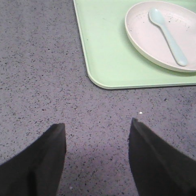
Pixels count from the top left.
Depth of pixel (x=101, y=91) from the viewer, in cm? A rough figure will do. Maybe 32cm.
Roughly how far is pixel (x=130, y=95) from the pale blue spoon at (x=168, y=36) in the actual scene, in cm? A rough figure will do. Just about 17cm.
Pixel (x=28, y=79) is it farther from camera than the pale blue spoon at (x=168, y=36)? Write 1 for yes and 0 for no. 0
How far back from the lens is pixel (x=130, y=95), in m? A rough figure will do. I'd estimate 0.32m.
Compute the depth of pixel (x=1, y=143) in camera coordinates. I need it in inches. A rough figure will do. Pixel (x=1, y=143) sits about 10in away.
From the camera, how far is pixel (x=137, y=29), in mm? 410mm, roughly.
